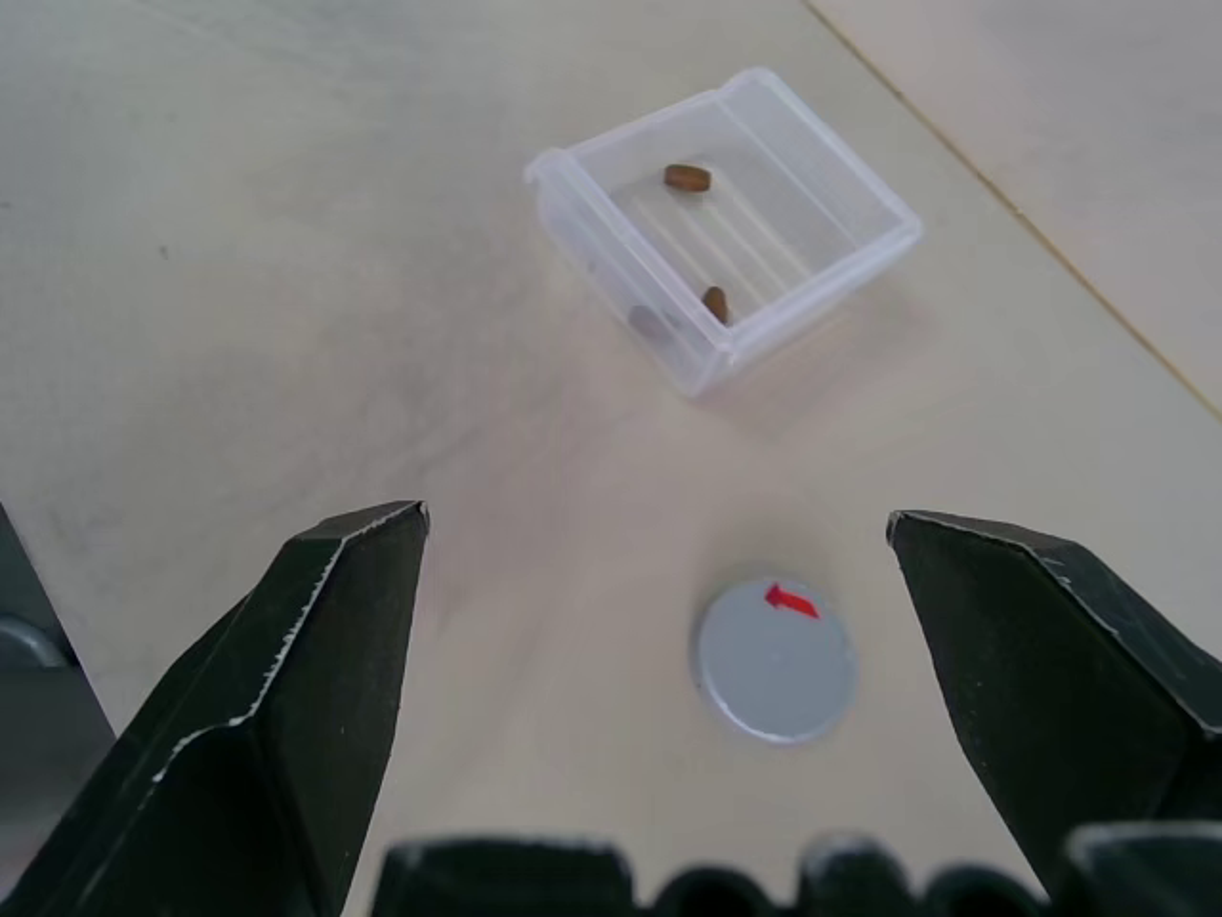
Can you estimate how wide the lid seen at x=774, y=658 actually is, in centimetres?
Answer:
4.9 cm
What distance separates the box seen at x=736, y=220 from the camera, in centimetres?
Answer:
30.7 cm
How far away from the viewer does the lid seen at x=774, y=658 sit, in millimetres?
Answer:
226 mm
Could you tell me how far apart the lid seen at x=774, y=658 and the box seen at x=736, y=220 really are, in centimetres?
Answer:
17.6 cm
